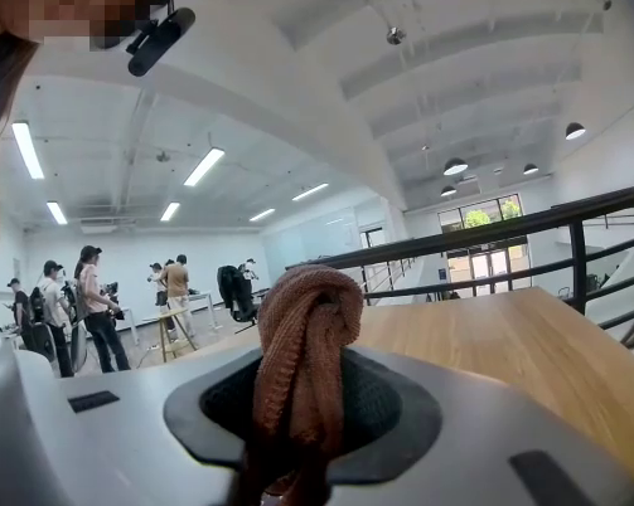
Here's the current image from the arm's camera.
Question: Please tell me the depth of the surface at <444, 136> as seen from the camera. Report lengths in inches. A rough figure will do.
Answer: Looks like 169 in.

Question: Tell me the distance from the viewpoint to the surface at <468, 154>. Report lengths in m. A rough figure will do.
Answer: 4.97 m or so.

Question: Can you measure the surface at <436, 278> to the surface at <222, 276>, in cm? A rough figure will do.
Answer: About 762 cm apart.

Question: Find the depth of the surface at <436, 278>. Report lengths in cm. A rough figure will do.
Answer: Close to 700 cm.

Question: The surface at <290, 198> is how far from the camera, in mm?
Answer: Roughly 6629 mm.

